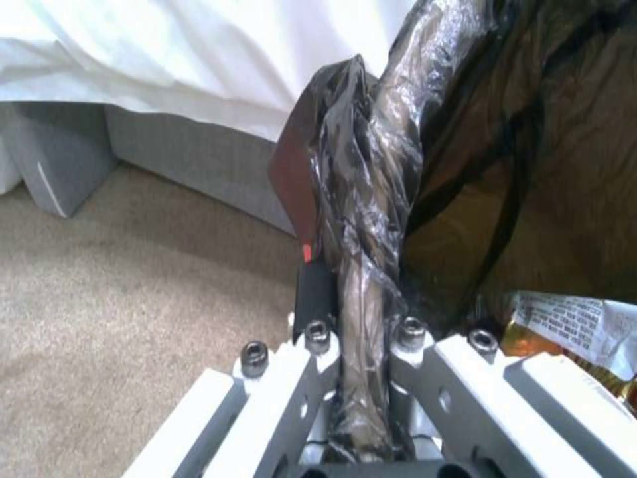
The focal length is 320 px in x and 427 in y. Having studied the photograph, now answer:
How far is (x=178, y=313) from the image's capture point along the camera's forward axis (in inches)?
21.27

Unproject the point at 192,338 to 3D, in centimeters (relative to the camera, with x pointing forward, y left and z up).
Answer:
(52.2, 20.3, -11.8)

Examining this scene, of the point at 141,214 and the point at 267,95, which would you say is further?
the point at 141,214

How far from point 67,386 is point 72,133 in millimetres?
328

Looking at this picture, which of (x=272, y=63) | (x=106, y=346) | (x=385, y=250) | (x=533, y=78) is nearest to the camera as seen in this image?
(x=385, y=250)

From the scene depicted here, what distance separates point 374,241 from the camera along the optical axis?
11.5 centimetres

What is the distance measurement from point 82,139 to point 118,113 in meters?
0.07

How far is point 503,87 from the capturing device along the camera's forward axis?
16.6 cm

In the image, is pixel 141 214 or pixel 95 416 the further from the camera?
pixel 141 214

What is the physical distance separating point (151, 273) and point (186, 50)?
0.32 m

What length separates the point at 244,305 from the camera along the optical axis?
0.57 metres

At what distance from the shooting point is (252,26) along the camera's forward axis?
0.34 meters

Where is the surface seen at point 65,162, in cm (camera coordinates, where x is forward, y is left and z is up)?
(57.0, 44.9, 10.5)

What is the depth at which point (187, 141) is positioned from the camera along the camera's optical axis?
604mm

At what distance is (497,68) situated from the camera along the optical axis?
0.528ft

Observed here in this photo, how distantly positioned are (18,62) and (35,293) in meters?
0.27

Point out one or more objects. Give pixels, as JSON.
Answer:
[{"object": "printed wrapper", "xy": [570, 325]}]

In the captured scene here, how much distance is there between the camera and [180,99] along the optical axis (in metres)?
0.41
